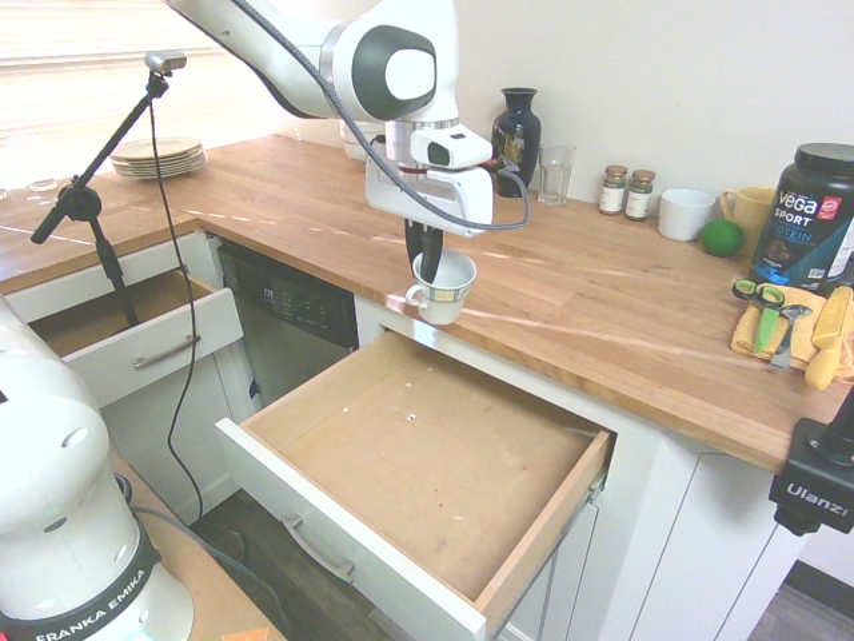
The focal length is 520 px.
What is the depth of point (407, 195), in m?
0.662
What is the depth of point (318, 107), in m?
0.551
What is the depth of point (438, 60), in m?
0.556
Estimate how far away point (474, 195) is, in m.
0.585
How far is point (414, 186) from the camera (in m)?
0.650
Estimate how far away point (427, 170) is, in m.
0.606
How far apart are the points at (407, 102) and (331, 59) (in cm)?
8.2
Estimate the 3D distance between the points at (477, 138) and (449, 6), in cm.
13.7
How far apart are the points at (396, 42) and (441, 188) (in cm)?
17.3
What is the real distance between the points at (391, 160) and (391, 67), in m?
0.171
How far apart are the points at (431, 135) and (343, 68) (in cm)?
12.7
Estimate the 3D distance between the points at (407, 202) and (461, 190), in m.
0.101
